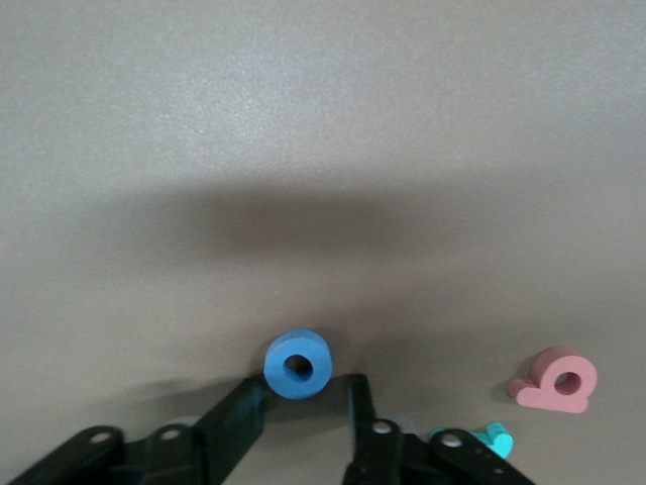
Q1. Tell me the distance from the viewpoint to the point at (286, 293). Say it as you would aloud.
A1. One hundred forty-three millimetres.

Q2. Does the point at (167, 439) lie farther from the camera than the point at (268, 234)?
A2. No.

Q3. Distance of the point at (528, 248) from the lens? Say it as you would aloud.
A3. One hundred fifty millimetres.

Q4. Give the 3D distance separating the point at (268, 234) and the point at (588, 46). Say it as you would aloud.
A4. One hundred thirty-one millimetres.

